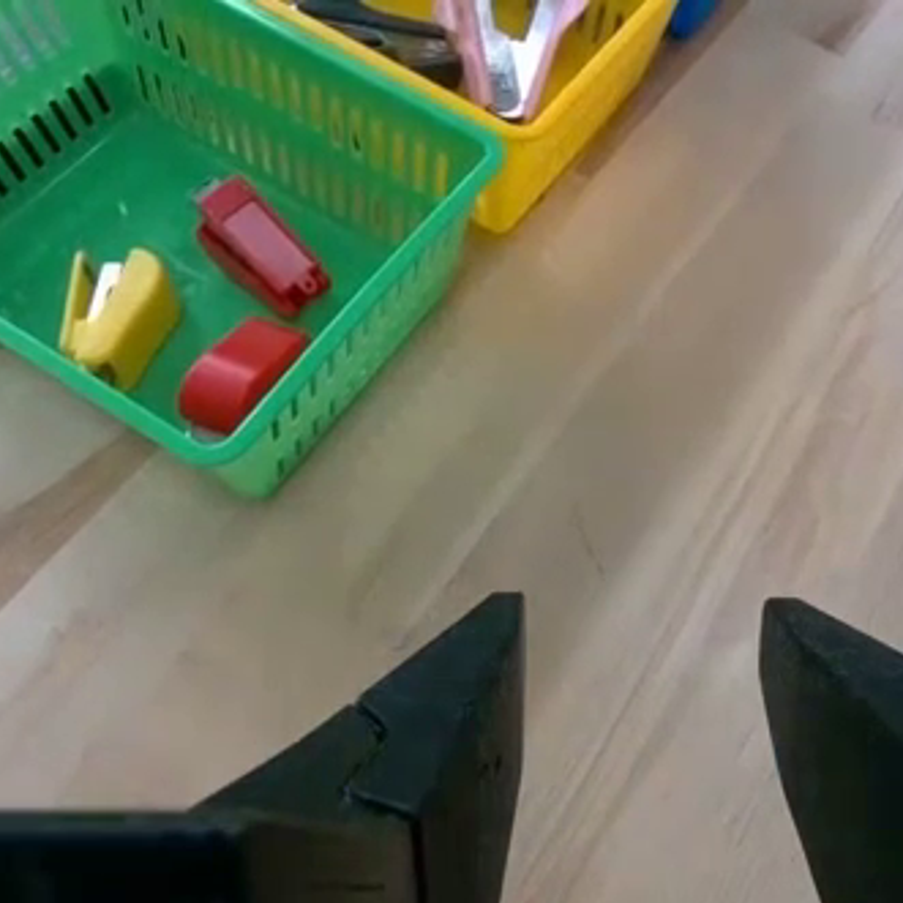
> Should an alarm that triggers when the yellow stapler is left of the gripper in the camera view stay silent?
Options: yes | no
no
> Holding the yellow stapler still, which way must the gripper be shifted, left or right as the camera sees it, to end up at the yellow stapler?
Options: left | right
left
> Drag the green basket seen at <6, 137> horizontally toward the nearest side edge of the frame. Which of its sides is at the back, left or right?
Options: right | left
right
